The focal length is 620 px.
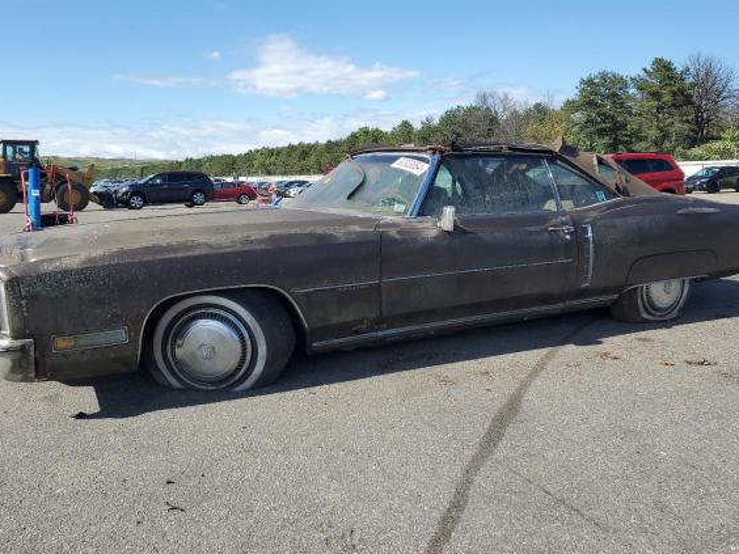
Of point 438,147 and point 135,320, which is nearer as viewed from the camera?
point 135,320

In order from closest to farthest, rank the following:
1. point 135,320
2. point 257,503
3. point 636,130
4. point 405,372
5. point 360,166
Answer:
point 257,503
point 135,320
point 405,372
point 360,166
point 636,130

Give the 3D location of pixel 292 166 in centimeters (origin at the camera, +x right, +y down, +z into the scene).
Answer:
(-934, -1345, 7574)

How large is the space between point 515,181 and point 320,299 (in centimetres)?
172

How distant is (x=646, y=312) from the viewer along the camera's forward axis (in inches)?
185

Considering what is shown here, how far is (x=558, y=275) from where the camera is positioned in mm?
4148

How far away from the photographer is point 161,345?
10.9 feet

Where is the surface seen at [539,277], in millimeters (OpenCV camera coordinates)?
(1122, 0, 4069)

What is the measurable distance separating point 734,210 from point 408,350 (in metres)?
2.95

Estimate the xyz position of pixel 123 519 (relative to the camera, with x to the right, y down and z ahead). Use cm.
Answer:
(-89, 88, 226)

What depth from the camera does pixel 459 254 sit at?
3.79 meters

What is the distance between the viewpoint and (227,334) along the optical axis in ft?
11.0

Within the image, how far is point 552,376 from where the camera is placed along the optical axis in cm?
363

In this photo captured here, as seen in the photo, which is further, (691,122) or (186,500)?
(691,122)

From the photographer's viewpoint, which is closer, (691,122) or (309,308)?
(309,308)

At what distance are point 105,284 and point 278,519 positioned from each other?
1525 mm

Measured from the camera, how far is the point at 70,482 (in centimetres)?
253

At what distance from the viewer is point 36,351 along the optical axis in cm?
301

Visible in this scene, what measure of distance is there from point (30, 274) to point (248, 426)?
126 centimetres

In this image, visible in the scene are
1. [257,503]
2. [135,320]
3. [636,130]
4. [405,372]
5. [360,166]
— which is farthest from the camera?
[636,130]

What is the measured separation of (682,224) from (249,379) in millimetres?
3346

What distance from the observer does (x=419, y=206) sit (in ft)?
12.7

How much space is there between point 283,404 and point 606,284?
2.47 metres
